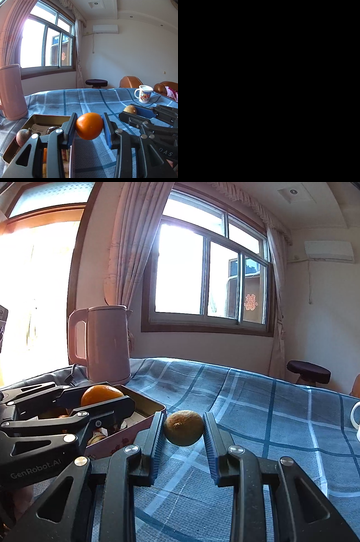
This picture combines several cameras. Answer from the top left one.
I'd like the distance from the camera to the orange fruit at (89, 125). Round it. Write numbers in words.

Nine centimetres.

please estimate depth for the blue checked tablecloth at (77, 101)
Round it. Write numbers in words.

Forty-one centimetres.

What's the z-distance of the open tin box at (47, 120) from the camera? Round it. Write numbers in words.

Twenty-four centimetres.

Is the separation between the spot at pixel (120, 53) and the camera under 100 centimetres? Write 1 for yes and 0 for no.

0

